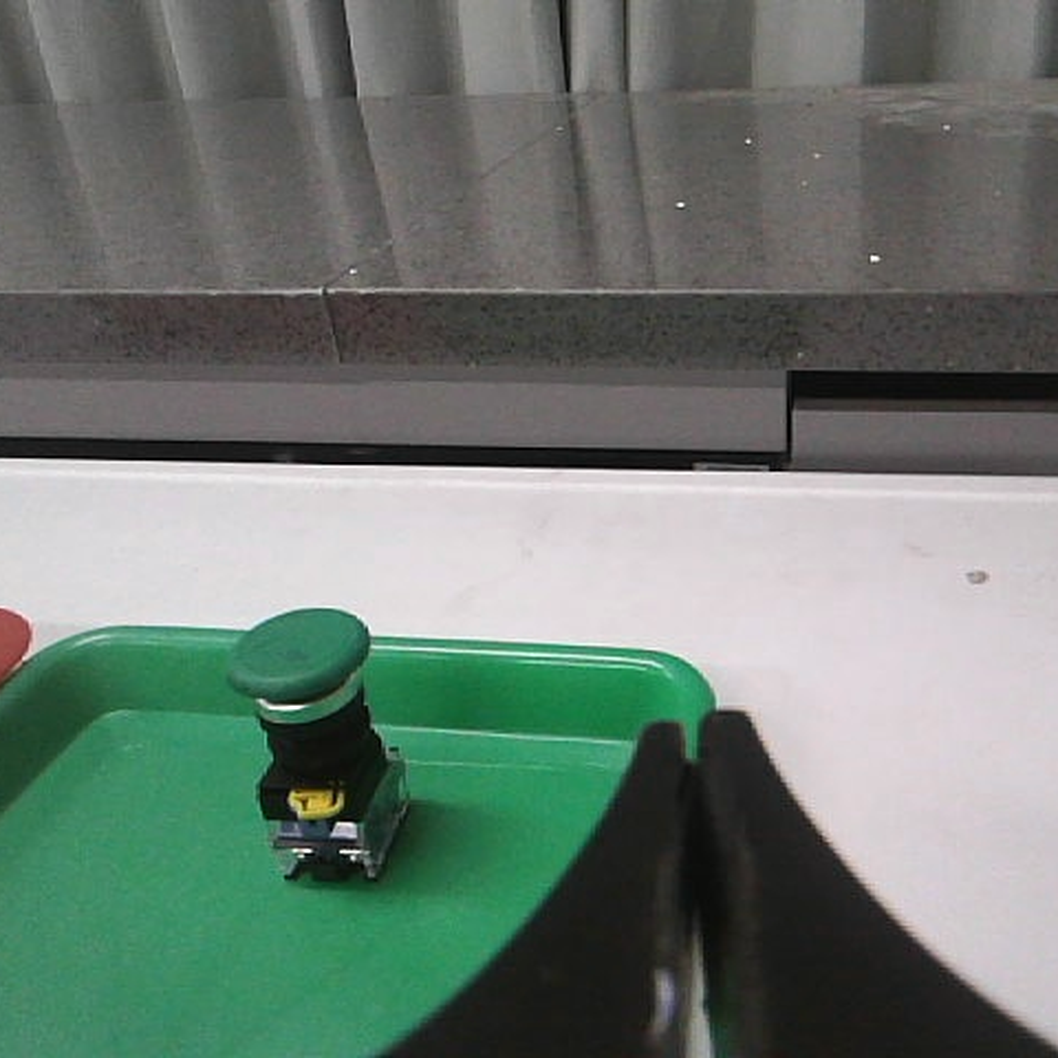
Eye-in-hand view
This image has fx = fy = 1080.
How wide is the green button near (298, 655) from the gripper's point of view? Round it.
Roughly 4 centimeters.
